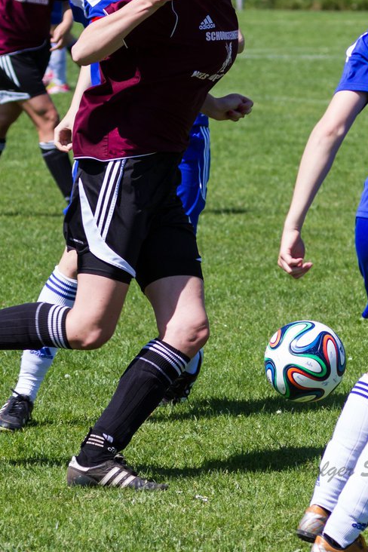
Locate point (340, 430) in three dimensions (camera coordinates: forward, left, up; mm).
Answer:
(7932, -486, -479)

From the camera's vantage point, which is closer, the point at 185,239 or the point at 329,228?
the point at 185,239

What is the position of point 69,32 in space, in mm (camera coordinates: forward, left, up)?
(19361, 868, 1848)

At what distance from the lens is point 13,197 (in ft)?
66.9

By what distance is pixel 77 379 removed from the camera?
1168 centimetres

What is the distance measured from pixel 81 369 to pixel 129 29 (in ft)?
13.8

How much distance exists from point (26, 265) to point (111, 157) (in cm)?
708

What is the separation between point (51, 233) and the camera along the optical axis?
17.8 m

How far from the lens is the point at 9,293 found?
14444 mm

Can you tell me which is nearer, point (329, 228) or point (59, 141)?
point (59, 141)

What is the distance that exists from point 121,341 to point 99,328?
410 centimetres

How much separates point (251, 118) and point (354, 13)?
4194 cm

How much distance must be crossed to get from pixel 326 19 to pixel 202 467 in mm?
54360

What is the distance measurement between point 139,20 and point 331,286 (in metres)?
7.37

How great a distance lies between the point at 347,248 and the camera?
1731 cm

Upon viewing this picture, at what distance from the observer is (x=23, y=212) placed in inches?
759

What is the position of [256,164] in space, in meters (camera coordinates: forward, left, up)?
(23.61, -0.67, 1.04)

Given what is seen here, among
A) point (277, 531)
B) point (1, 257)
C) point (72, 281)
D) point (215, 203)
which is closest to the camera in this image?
point (277, 531)

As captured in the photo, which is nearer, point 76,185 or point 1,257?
point 76,185

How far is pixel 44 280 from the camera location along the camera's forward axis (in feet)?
49.4

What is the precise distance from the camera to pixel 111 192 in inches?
347

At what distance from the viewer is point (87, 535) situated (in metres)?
8.13

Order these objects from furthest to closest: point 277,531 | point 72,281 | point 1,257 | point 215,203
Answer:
point 215,203 → point 1,257 → point 72,281 → point 277,531
